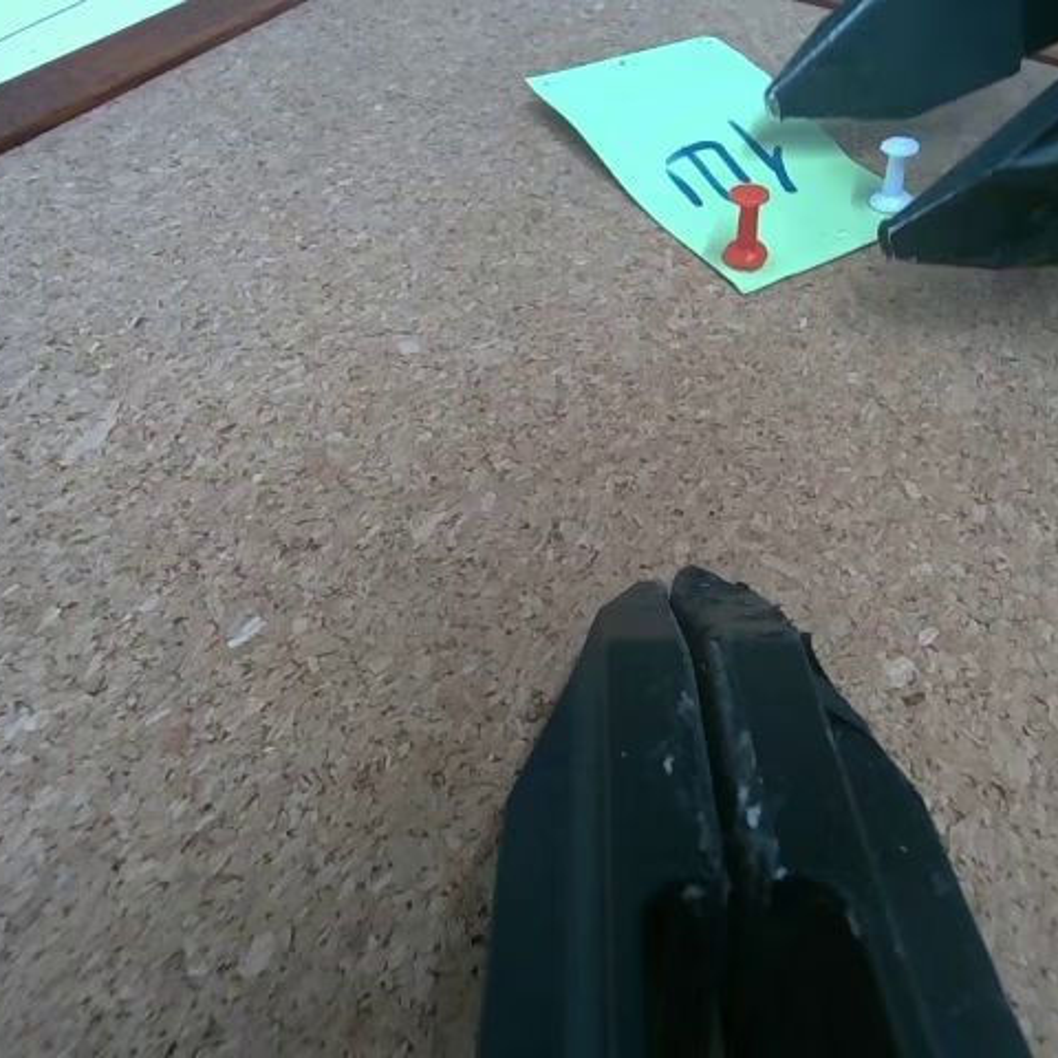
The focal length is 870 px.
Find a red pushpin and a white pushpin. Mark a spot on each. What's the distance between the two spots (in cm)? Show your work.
Red pushpin: at (743, 254), depth ≈ 15.1 cm
White pushpin: at (900, 148), depth ≈ 15.9 cm
Gap across the image ≈ 3.8 cm
Depth gap = 15.9 - 15.1 = 0.8 cm
Total distance = √(gap across the image² + depth gap²) = √(3.8² + 0.8²) = 3.9 cm
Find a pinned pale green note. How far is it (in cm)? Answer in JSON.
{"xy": [675, 120], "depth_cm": 18.3}
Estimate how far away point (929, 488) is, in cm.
12.4
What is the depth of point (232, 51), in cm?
19.4
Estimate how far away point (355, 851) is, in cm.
8.7
